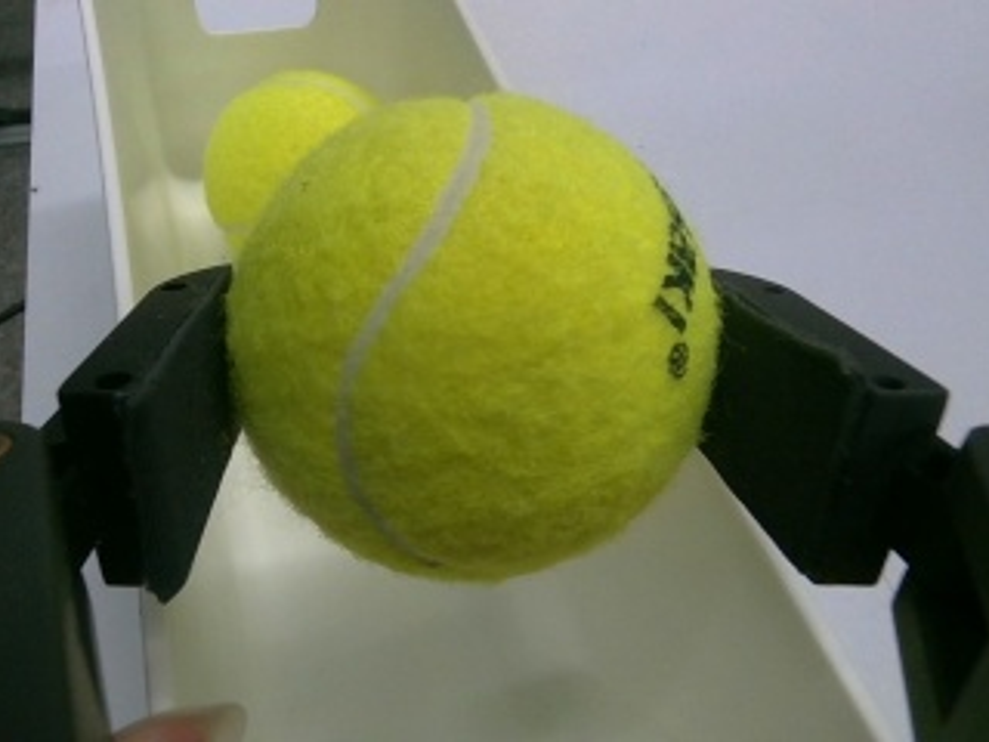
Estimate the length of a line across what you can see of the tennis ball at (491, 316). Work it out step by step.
Actual span ≈ 6.6 cm
Edges: (299, 509), (642, 166)
Span in pixels = sqrt((642 - 299)^2 + (509 - 166)^2) = 485 px
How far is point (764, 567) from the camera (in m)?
0.111
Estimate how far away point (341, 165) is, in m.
0.086
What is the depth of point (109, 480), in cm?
7.6
